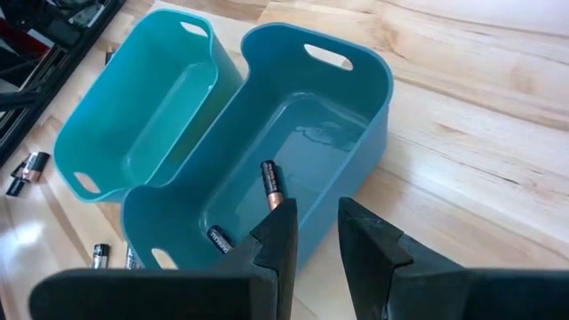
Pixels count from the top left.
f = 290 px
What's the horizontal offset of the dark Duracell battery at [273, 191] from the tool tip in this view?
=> left 0.022 meters
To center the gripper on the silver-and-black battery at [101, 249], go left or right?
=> left
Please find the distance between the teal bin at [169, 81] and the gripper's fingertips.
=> 0.340 meters
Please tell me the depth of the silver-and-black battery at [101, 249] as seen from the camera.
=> 0.326 meters
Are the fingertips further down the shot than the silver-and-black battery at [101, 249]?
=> no
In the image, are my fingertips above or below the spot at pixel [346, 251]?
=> above
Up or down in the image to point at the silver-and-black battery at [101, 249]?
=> down
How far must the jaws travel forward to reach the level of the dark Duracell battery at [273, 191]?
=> 0.130 meters
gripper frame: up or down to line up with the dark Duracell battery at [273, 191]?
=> down
